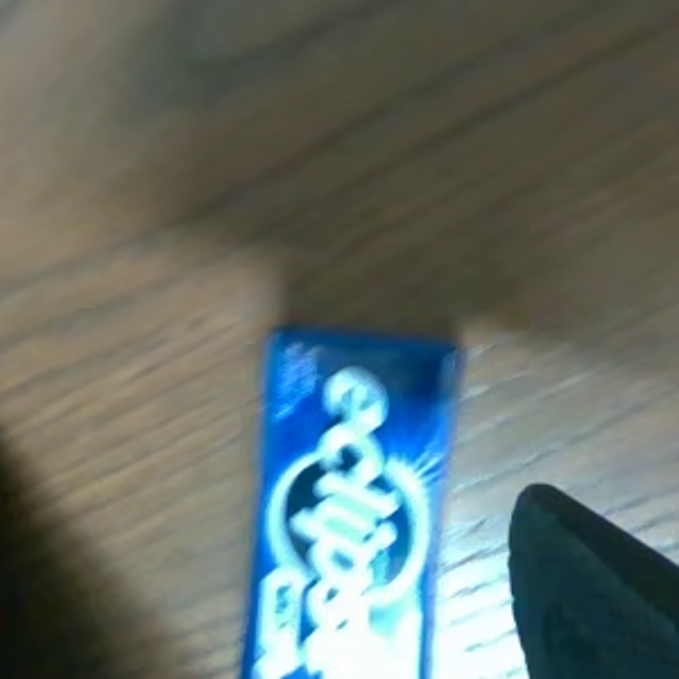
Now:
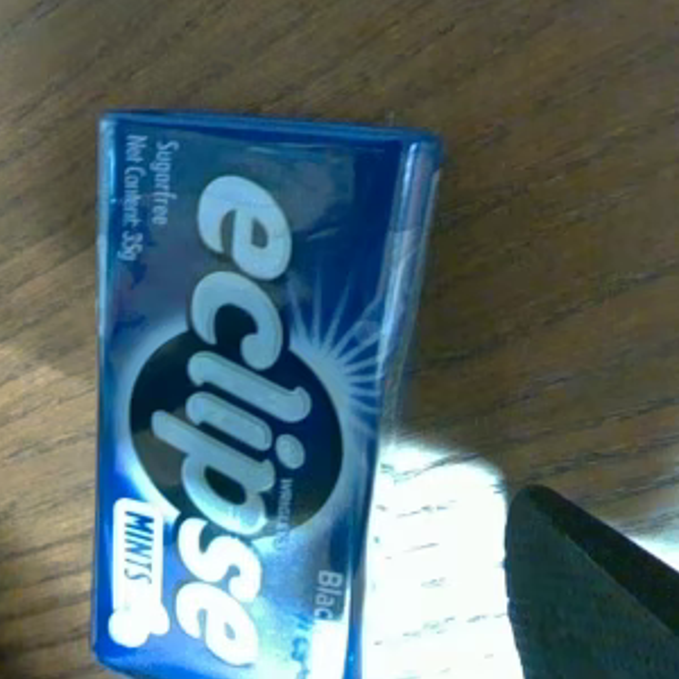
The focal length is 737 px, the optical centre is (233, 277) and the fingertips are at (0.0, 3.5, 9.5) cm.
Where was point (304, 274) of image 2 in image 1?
[392, 426]
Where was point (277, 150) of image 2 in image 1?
[379, 353]
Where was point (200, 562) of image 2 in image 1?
[324, 614]
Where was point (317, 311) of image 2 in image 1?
[401, 447]
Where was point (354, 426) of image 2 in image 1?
[427, 516]
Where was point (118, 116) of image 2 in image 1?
[281, 333]
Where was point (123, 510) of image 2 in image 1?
[269, 582]
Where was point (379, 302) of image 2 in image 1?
[437, 441]
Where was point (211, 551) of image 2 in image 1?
[332, 606]
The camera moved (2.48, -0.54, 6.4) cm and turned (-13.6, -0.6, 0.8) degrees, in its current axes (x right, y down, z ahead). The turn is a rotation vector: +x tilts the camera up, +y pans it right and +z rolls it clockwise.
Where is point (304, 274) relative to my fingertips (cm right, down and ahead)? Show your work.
In image 1: (392, 426)
Lens distortion: small
With the camera's turn undone = (392, 426) rotated by (13.6, 0.6, -0.8) degrees = (398, 247)
Shift in x = 398 - 304 = 94 px
Pixels from centre = 398 - 233 = 165 px
Depth = (focal length × move right - pixels from centre × move ahead) / shift = (737 × 2.48 - 165 × 6.4) / 94 = (1827.76 - 1056) / 94 = 771.76 / 94 = 8.2 cm
Right of the camera = (x - centre x) × depth / focal length = (304 - 233) × 8.2 / 737 = 0.8 cm
Down from the camera = (y - centre y) × depth / focal length = (274 - 277) × 8.2 / 737 = 0.0 cm
From the fingertips = (right, down, depth) - fingertips = (0.8, 0.0, 8.2) - (0.0, 3.5, 9.5) = (0.8, -3.5, -1.3) cm
Between the fingers? no
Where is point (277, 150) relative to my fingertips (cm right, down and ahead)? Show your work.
In image 1: (379, 353)
Lens distortion: small
With the camera's turn undone = (379, 353) rotated by (13.6, 0.6, -0.8) degrees = (388, 175)
Shift in x = 388 - 277 = 111 px
Pixels from centre = 388 - 233 = 155 px
Depth = (focal length × move right - pixels from centre × move ahead) / shift = (737 × 2.48 - 155 × 6.4) / 111 = (1827.76 - 992) / 111 = 835.76 / 111 = 7.5 cm
Right of the camera = (x - centre x) × depth / focal length = (277 - 233) × 7.5 / 737 = 0.4 cm
Down from the camera = (y - centre y) × depth / focal length = (150 - 277) × 7.5 / 737 = -1.3 cm
From the fingertips = (right, down, depth) - fingertips = (0.4, -1.3, 7.5) - (0.0, 3.5, 9.5) = (0.4, -4.8, -2.0) cm
Between the fingers? no
